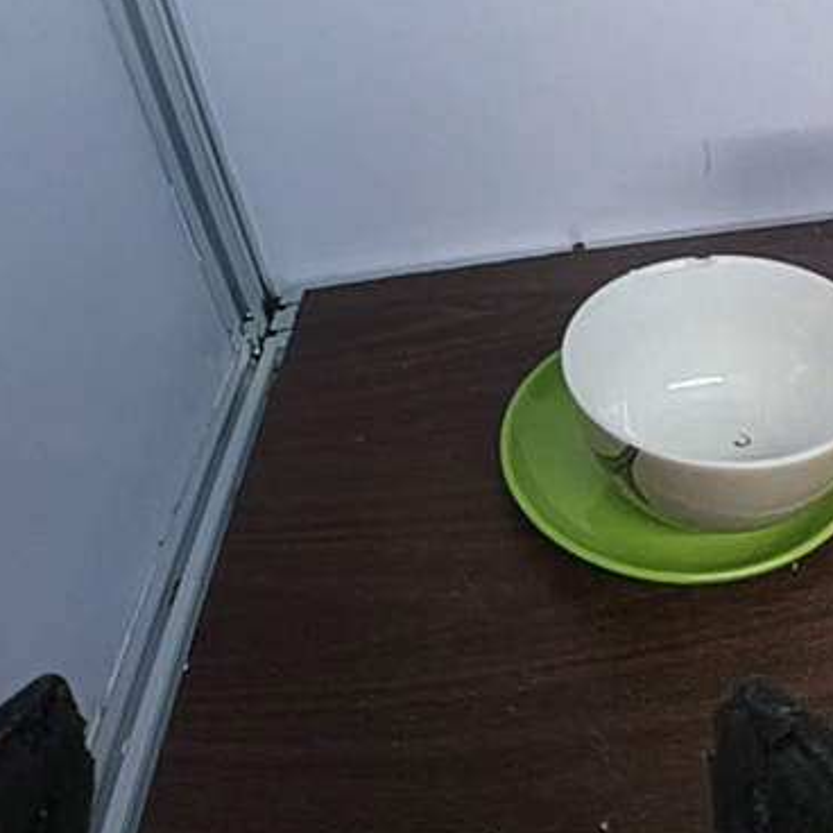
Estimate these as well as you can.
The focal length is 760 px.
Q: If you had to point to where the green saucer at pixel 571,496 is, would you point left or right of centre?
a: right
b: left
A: a
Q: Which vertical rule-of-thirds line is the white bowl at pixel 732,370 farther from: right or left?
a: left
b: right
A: a
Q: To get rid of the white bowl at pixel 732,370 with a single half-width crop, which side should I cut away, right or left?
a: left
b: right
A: b
